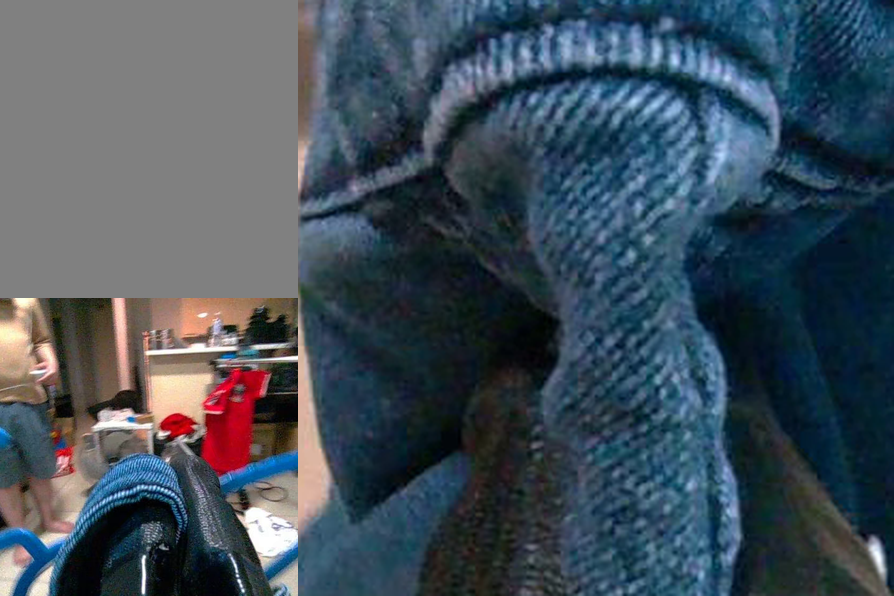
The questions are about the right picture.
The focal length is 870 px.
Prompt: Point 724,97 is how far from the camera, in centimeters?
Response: ~5.8 cm

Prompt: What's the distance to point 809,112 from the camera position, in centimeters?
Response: ~7.6 cm

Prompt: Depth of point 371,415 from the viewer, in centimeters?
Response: ~11.7 cm

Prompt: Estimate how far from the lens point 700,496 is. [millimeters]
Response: ~57 mm

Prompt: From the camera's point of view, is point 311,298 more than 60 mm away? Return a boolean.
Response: true

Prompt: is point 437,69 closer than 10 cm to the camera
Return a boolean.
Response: true

